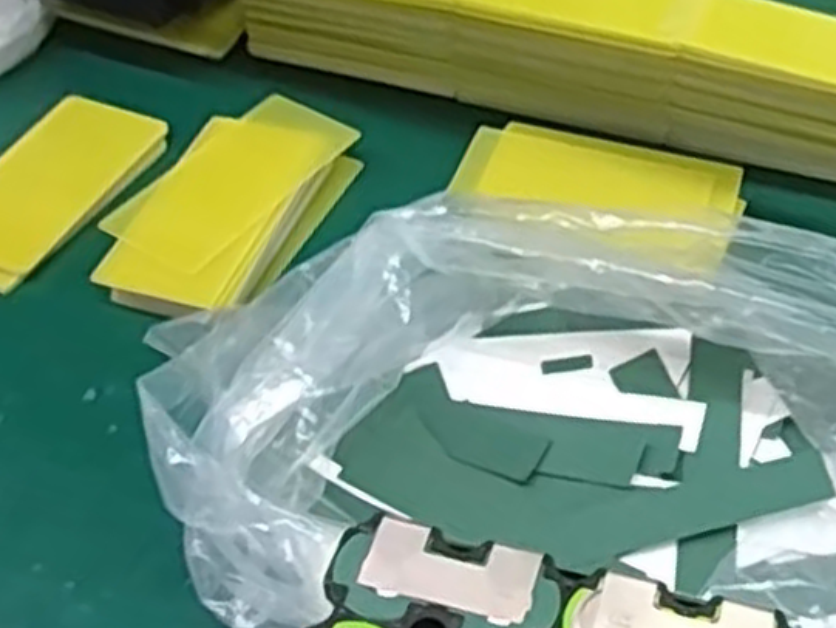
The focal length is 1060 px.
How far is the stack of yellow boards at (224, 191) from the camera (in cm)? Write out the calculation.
Edge pixels: (127, 307), (333, 118)
True size ≈ 15.7 cm
Size in pixels = sqrt((333 - 127)^2 + (307 - 118)^2) = 280 px
Depth = focal length * true size / size in pixels = 1060 * 15.7 / 280 = 59.4 cm
